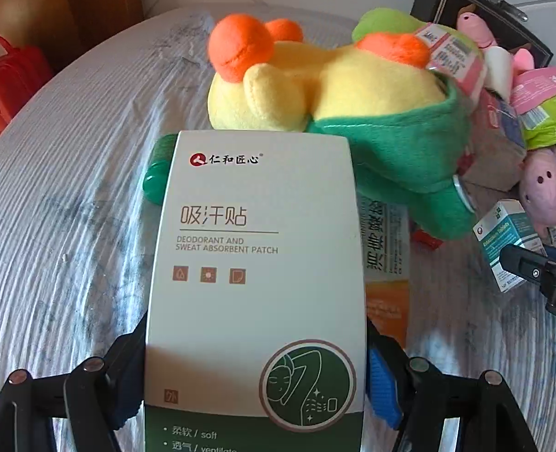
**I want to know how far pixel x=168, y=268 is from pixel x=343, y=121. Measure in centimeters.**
10.0

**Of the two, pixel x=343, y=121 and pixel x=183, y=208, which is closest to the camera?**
pixel x=183, y=208

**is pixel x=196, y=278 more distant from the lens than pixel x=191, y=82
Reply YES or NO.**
NO

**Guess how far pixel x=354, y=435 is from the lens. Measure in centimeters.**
7.5

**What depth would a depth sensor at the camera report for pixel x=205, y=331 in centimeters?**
8.6

